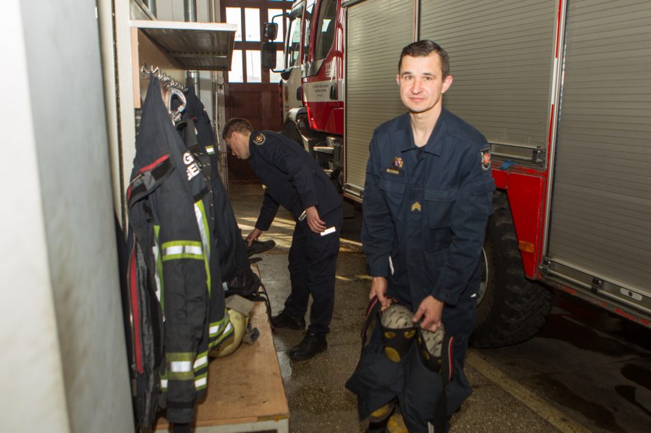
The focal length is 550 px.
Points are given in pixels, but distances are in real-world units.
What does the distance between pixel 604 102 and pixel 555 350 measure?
206 centimetres

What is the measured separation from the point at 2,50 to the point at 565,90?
2.89m

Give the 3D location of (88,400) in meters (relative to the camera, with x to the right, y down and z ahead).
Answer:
(-0.58, 0.45, 1.35)

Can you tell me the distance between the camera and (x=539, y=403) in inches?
133

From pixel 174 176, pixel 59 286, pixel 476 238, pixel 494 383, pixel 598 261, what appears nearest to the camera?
pixel 59 286

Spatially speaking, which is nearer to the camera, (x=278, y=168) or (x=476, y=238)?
(x=476, y=238)

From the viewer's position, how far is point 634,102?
8.89ft

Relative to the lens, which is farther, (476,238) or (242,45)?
(242,45)

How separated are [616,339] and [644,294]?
70.3 inches

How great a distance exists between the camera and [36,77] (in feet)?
3.67

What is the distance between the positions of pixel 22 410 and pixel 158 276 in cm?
83

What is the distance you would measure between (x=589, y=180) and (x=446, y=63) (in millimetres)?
1174

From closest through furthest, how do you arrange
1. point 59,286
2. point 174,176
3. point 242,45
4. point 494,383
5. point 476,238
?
point 59,286 < point 174,176 < point 476,238 < point 494,383 < point 242,45

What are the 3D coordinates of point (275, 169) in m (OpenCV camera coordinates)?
(-0.37, -0.36, 4.14)

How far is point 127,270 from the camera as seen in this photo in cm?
202

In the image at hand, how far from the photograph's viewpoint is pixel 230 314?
293cm

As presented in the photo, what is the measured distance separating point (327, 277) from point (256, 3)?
10.5 meters

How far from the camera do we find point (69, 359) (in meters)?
1.25

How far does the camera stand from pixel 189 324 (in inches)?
76.4

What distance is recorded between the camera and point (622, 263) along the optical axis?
9.53ft

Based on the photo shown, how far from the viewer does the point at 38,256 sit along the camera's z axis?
1.14m

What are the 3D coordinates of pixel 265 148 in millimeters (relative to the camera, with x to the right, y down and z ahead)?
(-428, -487, 3939)
